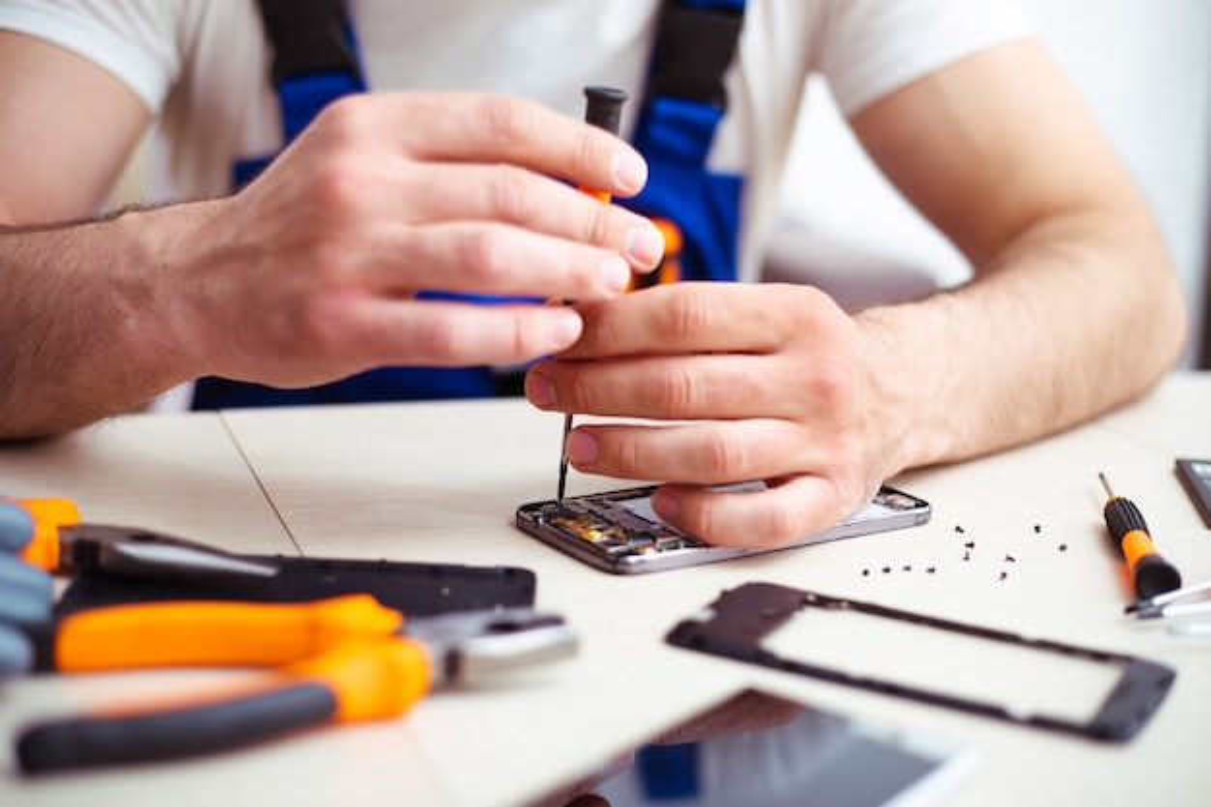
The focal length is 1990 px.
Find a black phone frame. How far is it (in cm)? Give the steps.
Pixel: (782, 602)
Edges: (681, 622), (1157, 703)
Size in pixels = √((1157 - 681)² + (703 - 622)²) = 483 px
True size ≈ 14.0 cm
Depth = focal length × true size / size in pixels = 1990 × 14.0 / 483 = 57.7 cm
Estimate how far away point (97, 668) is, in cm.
53.3
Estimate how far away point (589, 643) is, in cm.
57.6
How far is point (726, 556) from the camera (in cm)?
65.1
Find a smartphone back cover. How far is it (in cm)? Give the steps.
Pixel: (320, 585)
Edges: (60, 597), (532, 585)
Size in pixels = √((532 - 60)² + (597 - 585)²) = 472 px
True size ≈ 13.9 cm
Depth = focal length × true size / size in pixels = 1990 × 13.9 / 472 = 58.6 cm
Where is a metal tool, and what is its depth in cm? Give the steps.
Pixel: (296, 680)
Edges: (22, 734), (571, 633)
Size in pixels = √((571 - 22)² + (734 - 633)²) = 558 px
True size ≈ 14.8 cm
Depth = focal length × true size / size in pixels = 1990 × 14.8 / 558 = 52.8 cm
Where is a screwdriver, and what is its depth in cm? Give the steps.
Pixel: (606, 120)
Edges: (560, 500), (606, 89)
Size in pixels = √((606 - 560)² + (500 - 89)²) = 414 px
True size ≈ 13.2 cm
Depth = focal length × true size / size in pixels = 1990 × 13.2 / 414 = 63.4 cm
